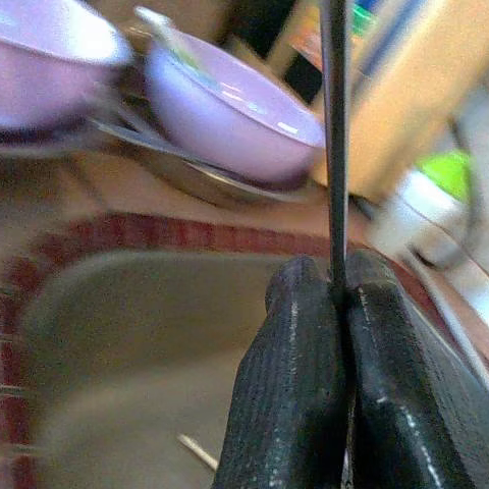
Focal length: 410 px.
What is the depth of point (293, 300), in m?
0.073
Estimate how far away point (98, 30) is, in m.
0.223
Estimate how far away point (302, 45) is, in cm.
39.1
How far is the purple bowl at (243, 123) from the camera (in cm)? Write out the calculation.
True span ≈ 13.2 cm
Edges: (147, 64), (310, 165)
Apparent span = sqrt((310 - 147)^2 + (165 - 64)^2) = 192 px
Depth = focal length * true span / apparent span = 410 * 13.2 / 192 = 28.2 cm
